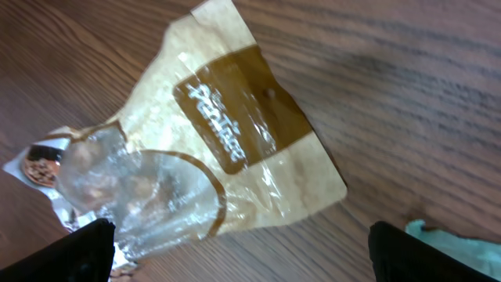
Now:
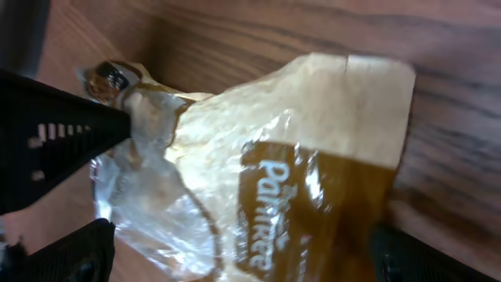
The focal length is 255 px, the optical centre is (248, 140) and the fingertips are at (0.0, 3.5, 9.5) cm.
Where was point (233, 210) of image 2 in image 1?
[198, 137]
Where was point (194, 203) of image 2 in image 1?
[170, 155]
